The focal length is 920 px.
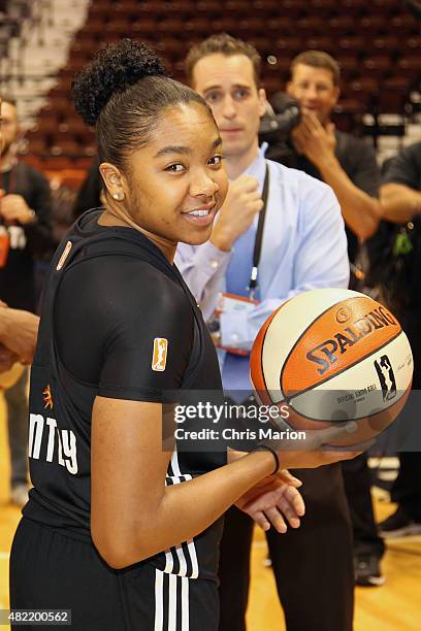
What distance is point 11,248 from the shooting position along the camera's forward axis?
15.1 ft

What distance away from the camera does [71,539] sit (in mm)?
1455

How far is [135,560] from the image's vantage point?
4.43 ft

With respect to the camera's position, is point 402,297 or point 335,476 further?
point 402,297

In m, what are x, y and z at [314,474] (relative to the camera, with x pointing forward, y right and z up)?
(2.21, 0.25, -0.38)

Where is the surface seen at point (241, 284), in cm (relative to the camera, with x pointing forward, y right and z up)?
(243, 8, 8)

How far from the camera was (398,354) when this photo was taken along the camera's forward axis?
170 centimetres

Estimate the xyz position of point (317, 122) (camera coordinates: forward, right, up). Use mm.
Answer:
(3533, 410, 743)

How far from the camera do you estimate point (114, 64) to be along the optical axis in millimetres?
1560

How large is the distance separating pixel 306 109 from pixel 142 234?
2480mm

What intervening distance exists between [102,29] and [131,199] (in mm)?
12509

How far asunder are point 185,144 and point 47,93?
38.8ft

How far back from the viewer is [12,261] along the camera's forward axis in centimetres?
459

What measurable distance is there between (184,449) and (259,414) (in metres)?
0.29

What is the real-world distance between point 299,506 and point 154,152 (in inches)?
29.5

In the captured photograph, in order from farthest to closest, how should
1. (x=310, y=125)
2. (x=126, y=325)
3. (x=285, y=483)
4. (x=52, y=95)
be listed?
(x=52, y=95) → (x=310, y=125) → (x=285, y=483) → (x=126, y=325)

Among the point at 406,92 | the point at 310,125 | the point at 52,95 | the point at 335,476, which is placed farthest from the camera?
the point at 52,95

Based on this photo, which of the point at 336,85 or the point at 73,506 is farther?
the point at 336,85

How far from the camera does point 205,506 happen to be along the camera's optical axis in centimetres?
140

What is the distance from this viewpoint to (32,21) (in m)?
14.4

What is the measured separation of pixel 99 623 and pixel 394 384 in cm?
65

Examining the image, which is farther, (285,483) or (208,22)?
(208,22)

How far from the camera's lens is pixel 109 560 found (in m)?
1.35
